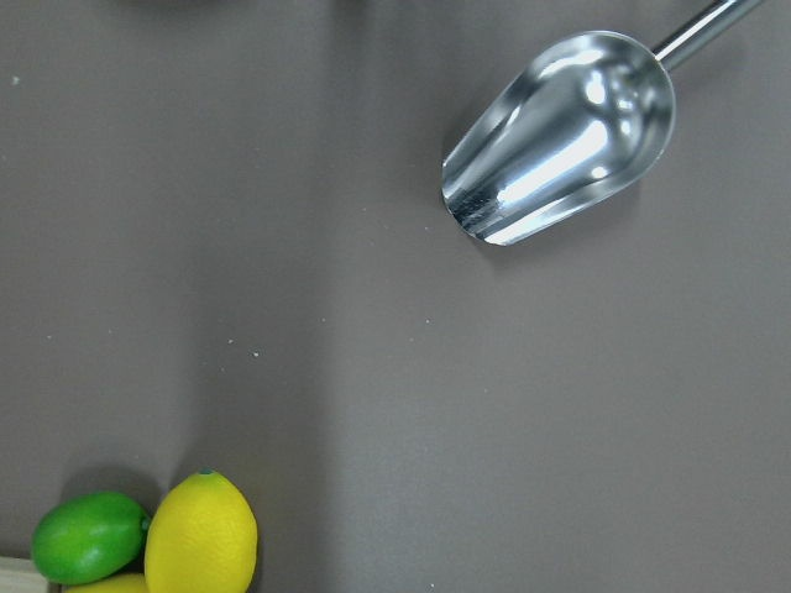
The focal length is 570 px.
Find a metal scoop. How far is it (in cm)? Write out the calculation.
Pixel: (577, 129)
Edge pixels: (547, 49), (657, 158)
Size in pixels = √((657 - 547)² + (158 - 49)²) = 155 px
True size ≈ 9.4 cm
Distance = focal length × true size / size in pixels = 570 × 9.4 / 155 = 34.6 cm
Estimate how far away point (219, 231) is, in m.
0.385
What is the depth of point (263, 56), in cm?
38.3
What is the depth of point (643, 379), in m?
0.385
